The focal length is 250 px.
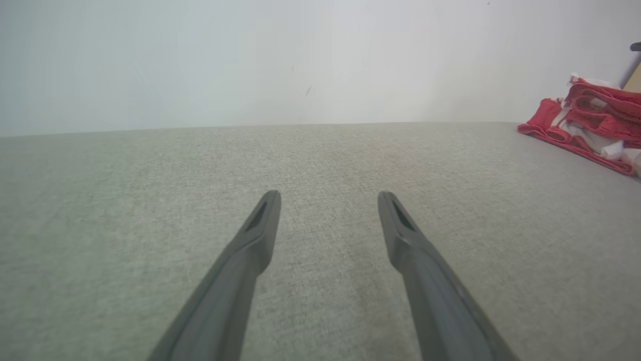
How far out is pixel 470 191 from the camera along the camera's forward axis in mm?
187

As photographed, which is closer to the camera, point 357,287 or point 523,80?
point 357,287

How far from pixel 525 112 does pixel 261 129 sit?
0.87 metres

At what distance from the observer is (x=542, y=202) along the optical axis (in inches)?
7.39

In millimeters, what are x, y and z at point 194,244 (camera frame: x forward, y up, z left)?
(113, -25, 60)

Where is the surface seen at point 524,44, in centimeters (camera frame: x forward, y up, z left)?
(59.4, 37.3, -52.0)

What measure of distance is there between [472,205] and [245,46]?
0.40 meters

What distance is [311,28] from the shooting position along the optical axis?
40.7 centimetres

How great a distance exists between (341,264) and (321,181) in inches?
2.81

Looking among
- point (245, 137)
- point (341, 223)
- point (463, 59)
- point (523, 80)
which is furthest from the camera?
point (523, 80)

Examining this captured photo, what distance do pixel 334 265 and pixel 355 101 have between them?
0.46 metres

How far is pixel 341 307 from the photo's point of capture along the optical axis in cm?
9.8

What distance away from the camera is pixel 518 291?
11.6cm

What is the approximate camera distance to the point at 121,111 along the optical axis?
370 mm

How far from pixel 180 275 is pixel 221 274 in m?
0.05

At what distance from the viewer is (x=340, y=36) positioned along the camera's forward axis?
1.413ft

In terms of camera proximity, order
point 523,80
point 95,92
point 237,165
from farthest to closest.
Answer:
point 523,80 → point 95,92 → point 237,165

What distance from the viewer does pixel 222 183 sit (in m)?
0.16

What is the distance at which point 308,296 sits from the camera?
0.327 feet

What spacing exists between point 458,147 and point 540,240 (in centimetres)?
14.6

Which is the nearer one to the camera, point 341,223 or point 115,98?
point 341,223

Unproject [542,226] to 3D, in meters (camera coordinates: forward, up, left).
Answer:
(0.161, -0.025, -0.152)
